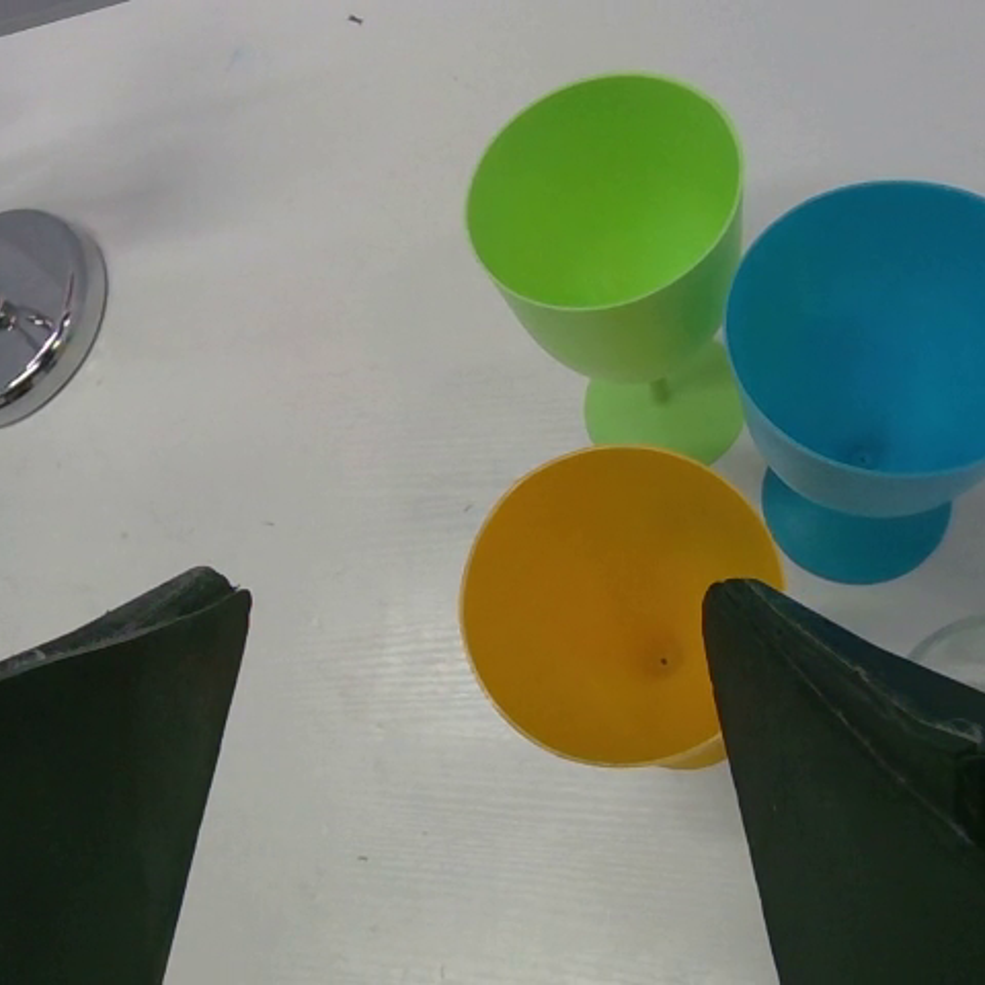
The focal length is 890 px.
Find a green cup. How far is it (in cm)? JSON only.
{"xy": [604, 193], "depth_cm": 30.5}
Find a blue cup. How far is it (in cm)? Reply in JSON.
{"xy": [899, 302], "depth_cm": 27.4}
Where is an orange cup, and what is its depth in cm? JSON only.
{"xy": [622, 528], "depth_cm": 27.6}
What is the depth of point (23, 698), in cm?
8.8
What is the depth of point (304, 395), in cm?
47.5
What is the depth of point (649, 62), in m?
0.472
